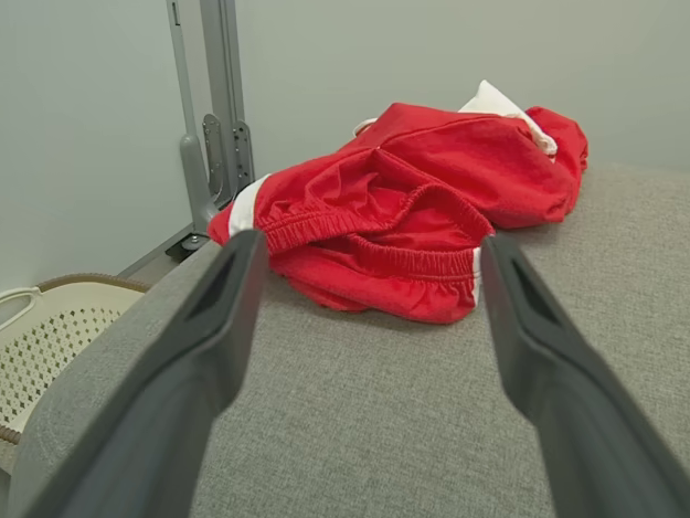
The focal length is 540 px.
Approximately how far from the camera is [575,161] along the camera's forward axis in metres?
0.437

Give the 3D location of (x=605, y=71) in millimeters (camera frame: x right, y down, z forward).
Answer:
(346, -249, 688)

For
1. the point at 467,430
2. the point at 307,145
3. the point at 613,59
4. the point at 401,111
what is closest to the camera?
the point at 467,430

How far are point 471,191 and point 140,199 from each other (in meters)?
0.616

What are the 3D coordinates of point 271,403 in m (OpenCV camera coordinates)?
(-0.036, 0.069, 0.264)

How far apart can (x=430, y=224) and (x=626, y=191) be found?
0.690ft

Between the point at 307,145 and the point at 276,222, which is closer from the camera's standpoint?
the point at 276,222

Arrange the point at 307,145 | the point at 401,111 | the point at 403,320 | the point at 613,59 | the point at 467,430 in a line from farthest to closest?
the point at 307,145 > the point at 613,59 > the point at 401,111 > the point at 403,320 > the point at 467,430

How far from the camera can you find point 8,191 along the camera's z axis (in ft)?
2.064

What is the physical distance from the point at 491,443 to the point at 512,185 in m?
0.180

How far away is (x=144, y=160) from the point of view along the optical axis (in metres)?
0.808

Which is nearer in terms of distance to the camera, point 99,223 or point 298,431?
point 298,431

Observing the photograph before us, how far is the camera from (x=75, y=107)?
26.73 inches

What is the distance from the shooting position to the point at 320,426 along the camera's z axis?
0.826 feet

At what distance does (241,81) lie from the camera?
2.692 feet

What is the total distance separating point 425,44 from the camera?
2.370ft

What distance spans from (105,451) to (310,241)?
0.248m

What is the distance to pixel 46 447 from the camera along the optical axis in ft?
0.843

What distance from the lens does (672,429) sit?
242 millimetres

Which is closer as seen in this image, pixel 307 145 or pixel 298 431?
pixel 298 431

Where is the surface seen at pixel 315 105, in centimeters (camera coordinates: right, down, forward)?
(-4.6, -23.6, 81.1)

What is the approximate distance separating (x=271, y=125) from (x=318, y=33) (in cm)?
16.8

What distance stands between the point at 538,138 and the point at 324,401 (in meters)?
0.250
